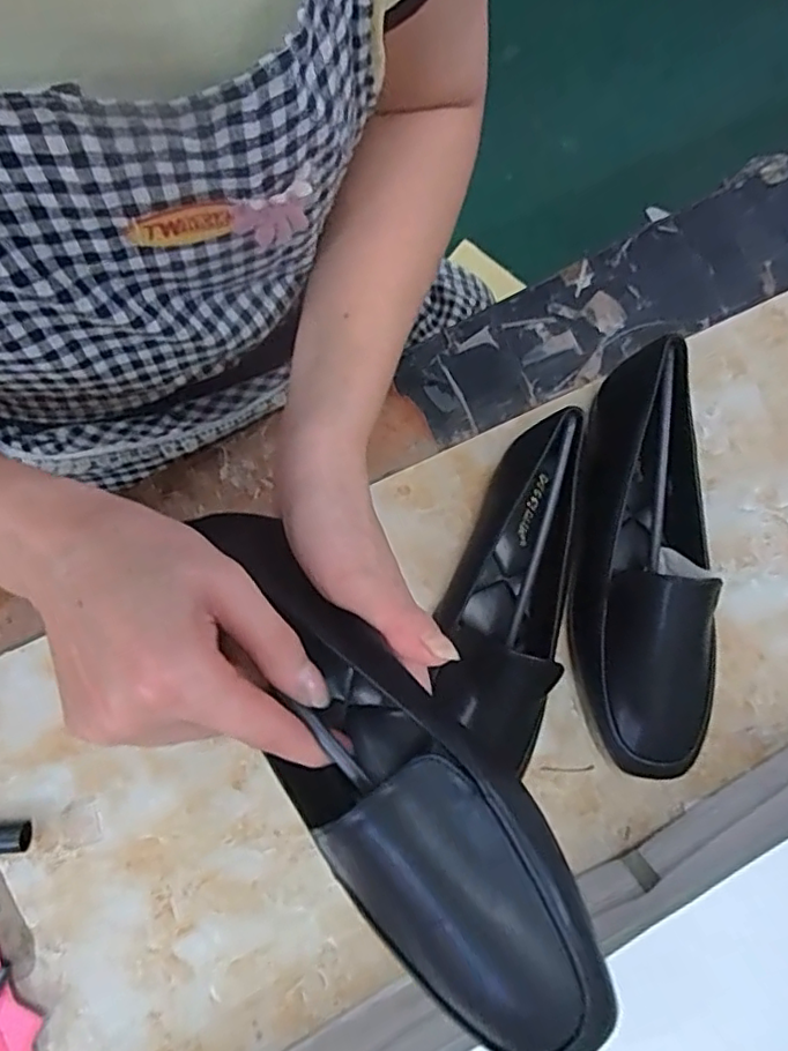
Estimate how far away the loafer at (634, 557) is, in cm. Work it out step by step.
Opposite edges: (661, 337), (637, 777)
Real span ~ 25.9 cm
Apparent span = sqrt((661 - 637)**2 + (777 - 337)**2) = 441 px
Focal length ~ 690 px
Distance = focal length * real span / apparent span = 690 * 25.9 / 441 = 40.5 cm
